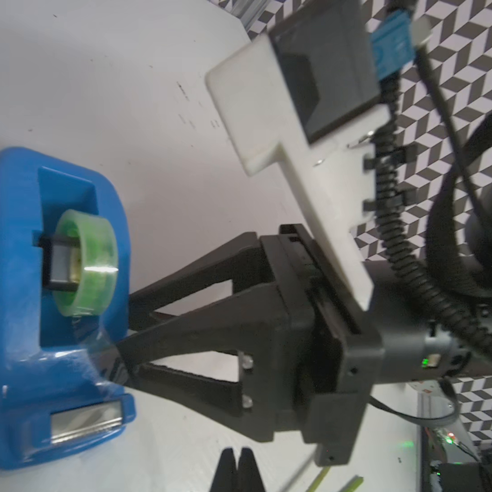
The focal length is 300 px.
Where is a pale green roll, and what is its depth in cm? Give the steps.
Pixel: (86, 301)
Edge pixels: (84, 315), (88, 214)
Size in the image = √((88 − 84)² + (315 − 214)²) = 101 px
True size ≈ 3.7 cm
Depth = focal length × true size ÷ size in the image = 300 × 3.7 ÷ 101 = 11.0 cm
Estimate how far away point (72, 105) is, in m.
0.212
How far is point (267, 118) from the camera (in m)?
0.093
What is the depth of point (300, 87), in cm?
9.0
